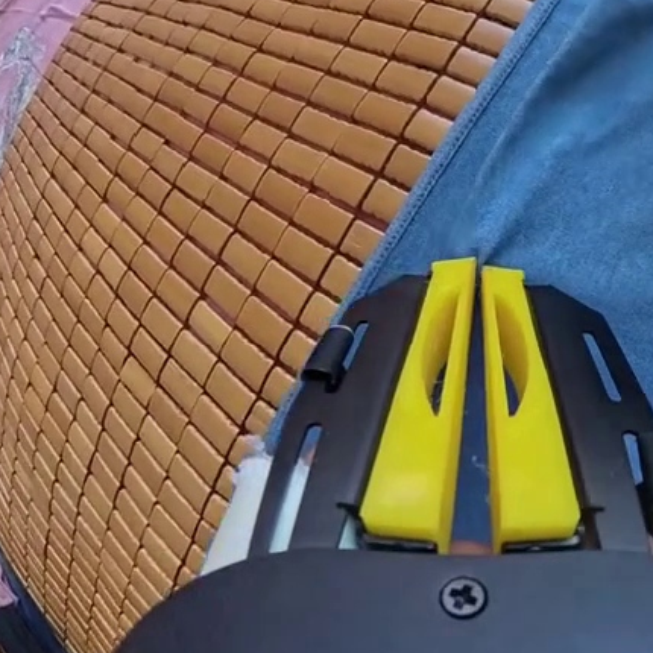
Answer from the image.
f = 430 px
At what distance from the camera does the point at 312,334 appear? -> 26.7 centimetres.
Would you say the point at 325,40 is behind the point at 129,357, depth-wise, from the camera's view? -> No.
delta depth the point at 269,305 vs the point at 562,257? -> 9.6 centimetres.
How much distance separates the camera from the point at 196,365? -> 31.5 centimetres.
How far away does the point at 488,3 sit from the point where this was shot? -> 22.0 centimetres.
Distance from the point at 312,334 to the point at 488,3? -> 24.9 centimetres.
